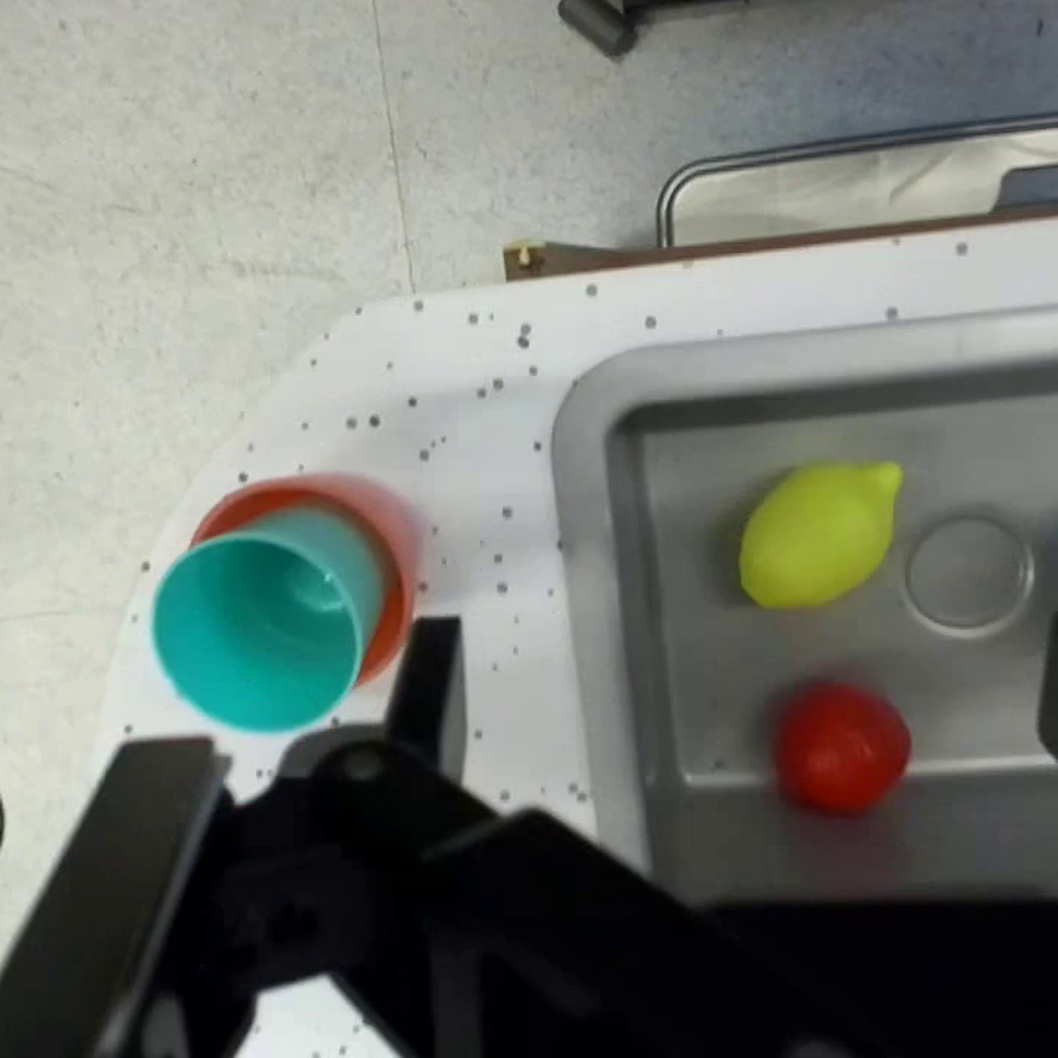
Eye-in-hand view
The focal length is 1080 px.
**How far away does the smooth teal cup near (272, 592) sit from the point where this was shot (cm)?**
29.4

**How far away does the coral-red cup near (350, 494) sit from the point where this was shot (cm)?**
27.2

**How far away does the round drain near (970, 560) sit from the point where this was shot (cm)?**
34.8

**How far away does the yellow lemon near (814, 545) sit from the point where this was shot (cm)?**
33.3

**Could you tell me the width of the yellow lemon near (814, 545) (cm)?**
4.5

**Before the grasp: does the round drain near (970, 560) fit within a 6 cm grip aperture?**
yes

